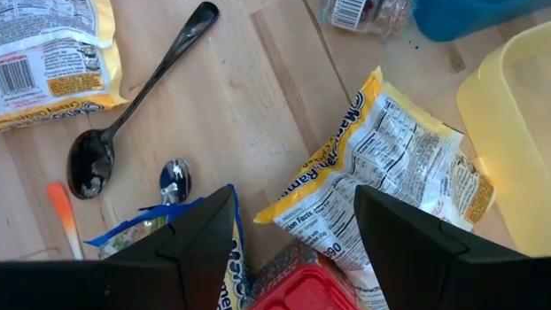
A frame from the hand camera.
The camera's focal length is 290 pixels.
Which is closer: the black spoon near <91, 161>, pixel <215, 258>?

Pixel <215, 258>

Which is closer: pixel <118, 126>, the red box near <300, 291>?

The red box near <300, 291>

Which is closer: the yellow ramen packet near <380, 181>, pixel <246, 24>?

The yellow ramen packet near <380, 181>

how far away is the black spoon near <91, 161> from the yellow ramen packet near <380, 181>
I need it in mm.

~225 millimeters

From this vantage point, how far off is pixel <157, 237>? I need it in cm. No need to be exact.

~7 centimeters

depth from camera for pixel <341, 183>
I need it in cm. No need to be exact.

~18 centimeters

